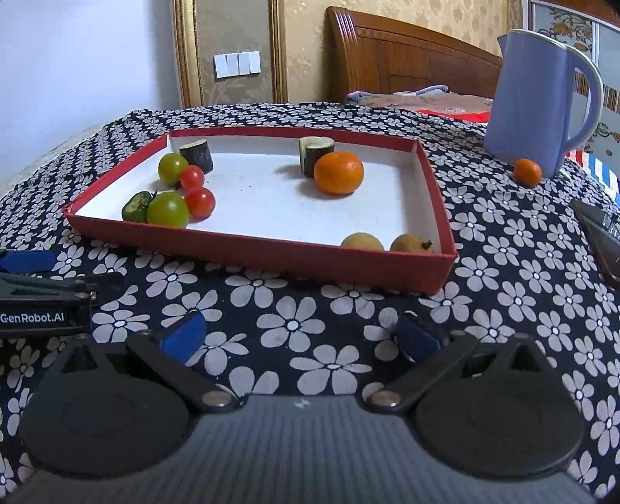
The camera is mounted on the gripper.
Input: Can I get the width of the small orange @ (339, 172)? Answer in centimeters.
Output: 4.4
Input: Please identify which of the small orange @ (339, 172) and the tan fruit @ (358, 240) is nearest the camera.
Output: tan fruit
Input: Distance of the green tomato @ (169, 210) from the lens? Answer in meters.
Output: 0.203
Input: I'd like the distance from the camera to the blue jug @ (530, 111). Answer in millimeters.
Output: 300
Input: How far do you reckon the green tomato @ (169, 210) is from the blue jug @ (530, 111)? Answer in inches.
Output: 19.4
